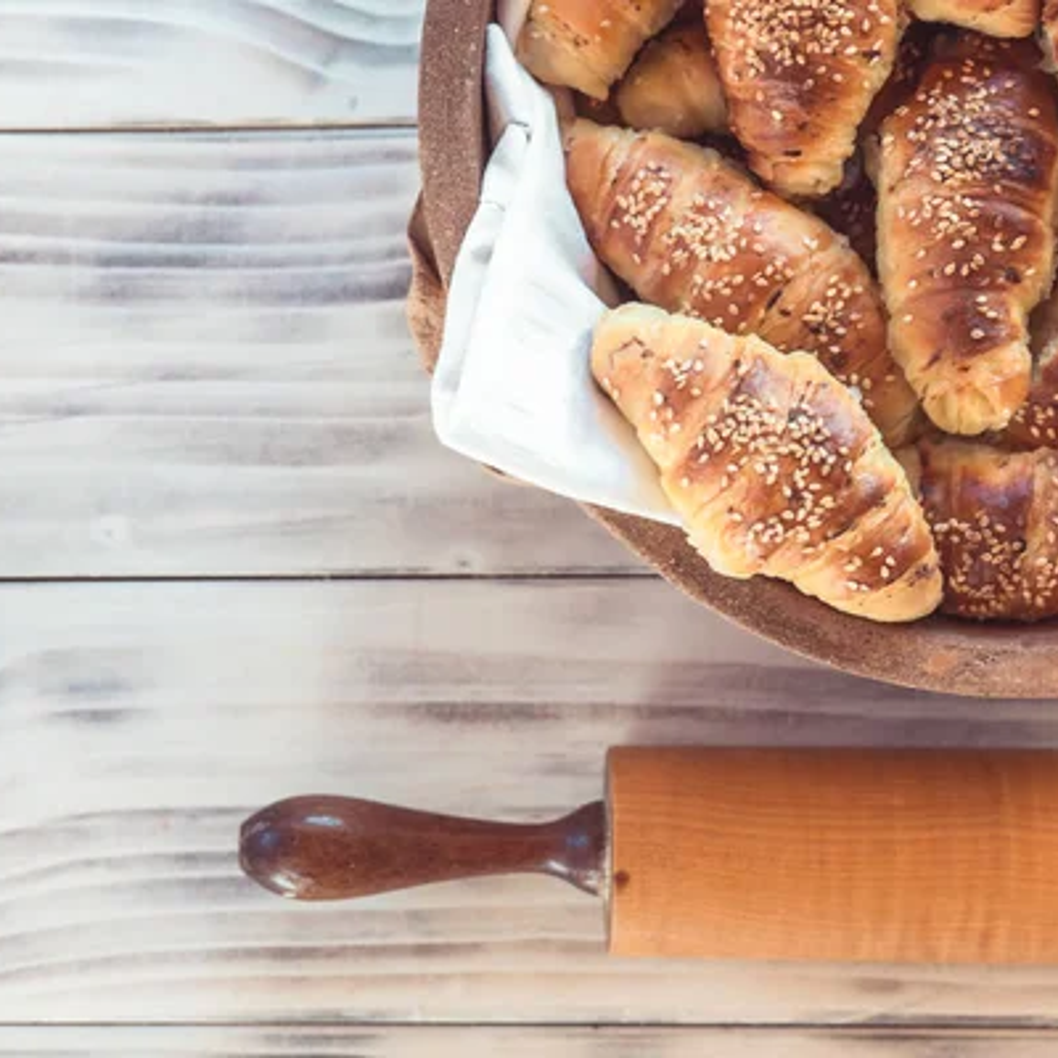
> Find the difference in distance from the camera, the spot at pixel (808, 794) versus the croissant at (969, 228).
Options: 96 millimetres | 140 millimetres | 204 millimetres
140 millimetres
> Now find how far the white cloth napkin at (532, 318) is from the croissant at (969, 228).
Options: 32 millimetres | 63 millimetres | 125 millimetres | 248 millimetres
125 millimetres
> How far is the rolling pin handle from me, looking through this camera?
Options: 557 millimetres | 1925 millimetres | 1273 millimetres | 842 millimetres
842 millimetres
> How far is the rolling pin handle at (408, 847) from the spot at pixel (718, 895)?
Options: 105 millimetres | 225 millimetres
105 millimetres
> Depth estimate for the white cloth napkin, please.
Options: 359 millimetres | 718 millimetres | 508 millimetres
718 millimetres
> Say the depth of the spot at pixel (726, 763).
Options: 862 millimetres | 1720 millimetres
862 millimetres
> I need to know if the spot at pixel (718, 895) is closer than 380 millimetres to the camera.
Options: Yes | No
No
